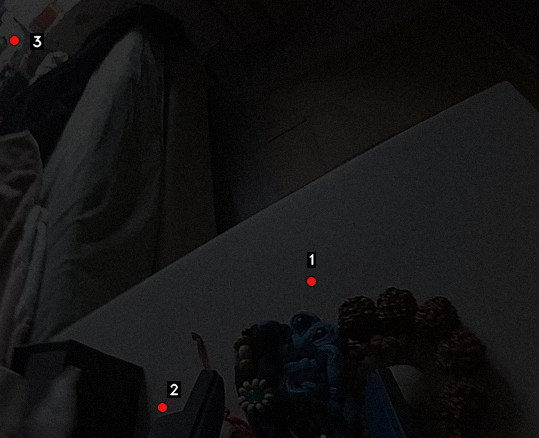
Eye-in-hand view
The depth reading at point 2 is 21.7 cm.
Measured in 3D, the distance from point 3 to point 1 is 264.9 cm.
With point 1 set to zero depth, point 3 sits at 172.6 cm.
